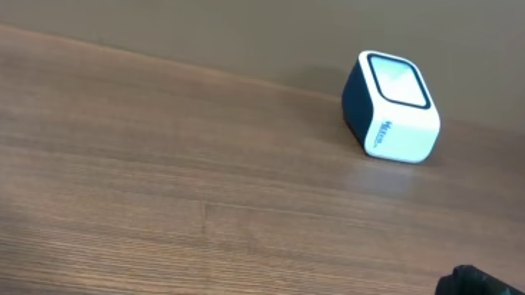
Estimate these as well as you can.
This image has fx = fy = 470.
So how far away from us is the small box seen at (388,105) in this picture? ~52.4 cm
Jaw opening for the small box seen at (388,105)? ~11.6 cm
